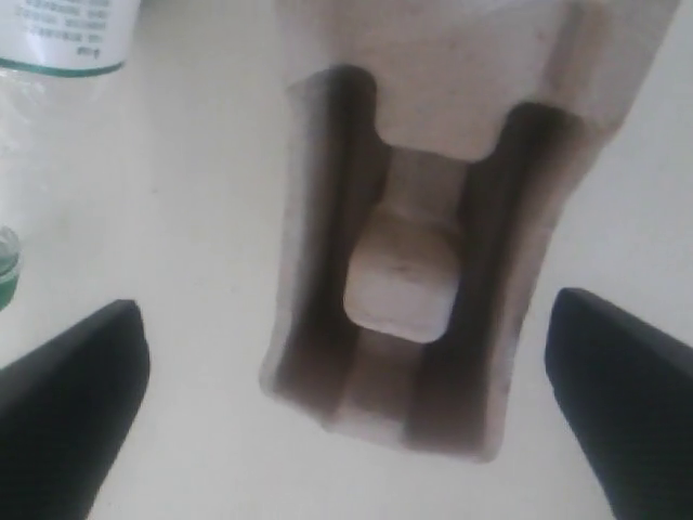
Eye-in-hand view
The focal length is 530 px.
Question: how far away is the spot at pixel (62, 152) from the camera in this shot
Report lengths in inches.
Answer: 7.7 in

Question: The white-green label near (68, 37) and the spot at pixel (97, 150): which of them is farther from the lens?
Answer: the spot at pixel (97, 150)

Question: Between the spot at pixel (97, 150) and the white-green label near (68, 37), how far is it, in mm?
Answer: 68 mm

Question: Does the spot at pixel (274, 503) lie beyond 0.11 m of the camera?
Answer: yep

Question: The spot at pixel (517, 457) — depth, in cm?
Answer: 19.5 cm

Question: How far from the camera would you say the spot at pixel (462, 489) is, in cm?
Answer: 20.7 cm

